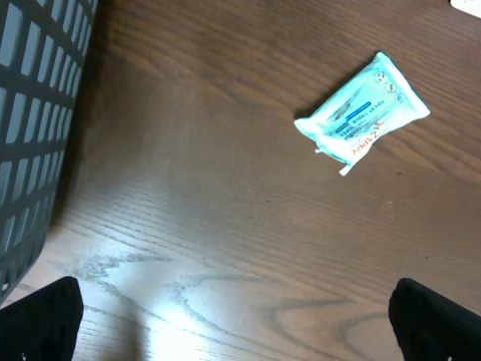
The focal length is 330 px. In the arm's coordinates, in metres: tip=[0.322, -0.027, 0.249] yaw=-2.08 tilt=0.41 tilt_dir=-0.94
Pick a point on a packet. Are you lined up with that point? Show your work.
Packet: pixel (375, 104)
Spot straight below the gripper: (189, 191)
Error right in the picture ~ 0.192 m
Error up in the picture ~ 0.092 m
Picture right, in the arm's axes = (cos(yaw), sin(yaw)) = (cos(-2.08), sin(-2.08)) = (-0.487, -0.873)
Picture up, in the arm's axes = (-sin(yaw), cos(yaw)) = (0.873, -0.487)
Move = error right * picture right + error up * picture up = 0.192 * (-0.487, -0.873) + 0.092 * (0.873, -0.487) = (-0.013, -0.212) m
Goal = tip + move = (0.322, -0.027) + (-0.013, -0.212) = (0.309, -0.239) m
Distance to move = sqrt((-0.013)**2 + (-0.212)**2) = 0.212 m
Lined up (within 0.02 m)? 0.212 >= 0.02, so no
